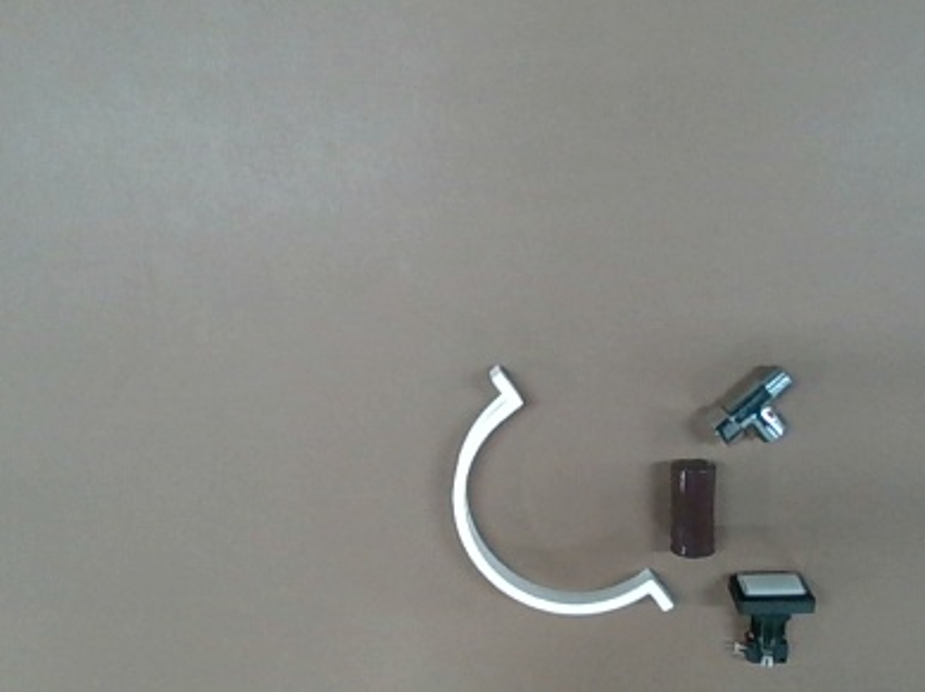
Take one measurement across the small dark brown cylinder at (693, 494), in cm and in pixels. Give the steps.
Real size ≈ 6.6 cm
Endpoints: (693, 460), (693, 557)
Size in pixels = 557 - 460 = 97 px
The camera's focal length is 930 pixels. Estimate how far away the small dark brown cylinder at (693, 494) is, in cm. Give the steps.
Distance from the camera = focal length * real size / size in pixels = 930 * 6.6 / 97 = 63.3 cm
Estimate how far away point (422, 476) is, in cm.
63.4
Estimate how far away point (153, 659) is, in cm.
66.8
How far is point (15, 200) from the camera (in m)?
0.60
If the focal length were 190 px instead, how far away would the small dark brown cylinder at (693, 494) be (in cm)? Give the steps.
Distance from the camera = focal length * real size / size in pixels = 190 * 6.6 / 97 = 12.9 cm
